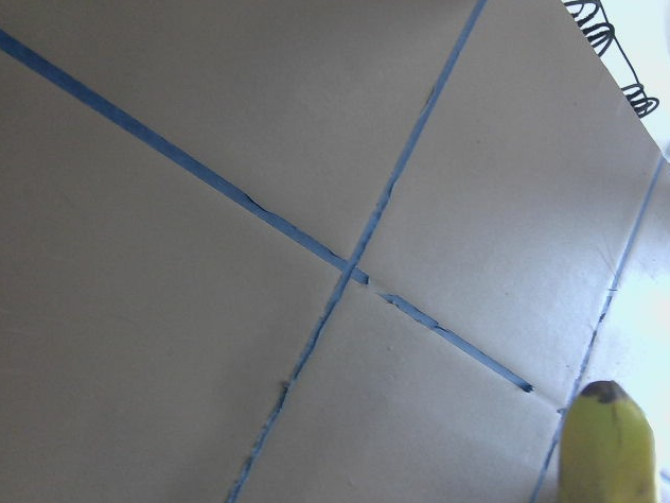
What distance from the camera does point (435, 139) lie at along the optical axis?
1.543ft

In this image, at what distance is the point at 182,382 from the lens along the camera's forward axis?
0.353 m

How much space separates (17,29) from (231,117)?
0.447 feet

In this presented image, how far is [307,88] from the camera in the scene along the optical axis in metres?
0.394

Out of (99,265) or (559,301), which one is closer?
(99,265)

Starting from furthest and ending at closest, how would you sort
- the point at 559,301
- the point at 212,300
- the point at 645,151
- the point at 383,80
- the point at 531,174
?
the point at 645,151
the point at 559,301
the point at 531,174
the point at 383,80
the point at 212,300

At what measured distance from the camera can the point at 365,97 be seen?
0.424 m

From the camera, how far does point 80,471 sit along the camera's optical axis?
12.59 inches

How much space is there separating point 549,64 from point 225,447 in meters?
0.519

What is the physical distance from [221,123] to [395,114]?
16.5 centimetres

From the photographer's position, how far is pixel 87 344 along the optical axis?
0.318 metres

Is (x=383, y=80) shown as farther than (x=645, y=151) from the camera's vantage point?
No

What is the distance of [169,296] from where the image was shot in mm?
344

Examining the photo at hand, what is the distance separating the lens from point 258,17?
1.206ft

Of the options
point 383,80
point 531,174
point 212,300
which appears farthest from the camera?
point 531,174

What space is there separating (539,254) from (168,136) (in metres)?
0.428

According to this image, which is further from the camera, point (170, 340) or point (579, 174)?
point (579, 174)

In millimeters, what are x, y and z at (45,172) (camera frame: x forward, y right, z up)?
(299, -176, 48)

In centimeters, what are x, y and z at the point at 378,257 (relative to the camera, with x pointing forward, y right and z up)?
(44.3, 4.0, -0.5)

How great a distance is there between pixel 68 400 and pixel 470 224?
1.256 feet

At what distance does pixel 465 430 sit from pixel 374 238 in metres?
0.241

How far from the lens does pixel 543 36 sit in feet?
1.798

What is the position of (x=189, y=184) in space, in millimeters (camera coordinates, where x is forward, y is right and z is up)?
(347, -102, 47)
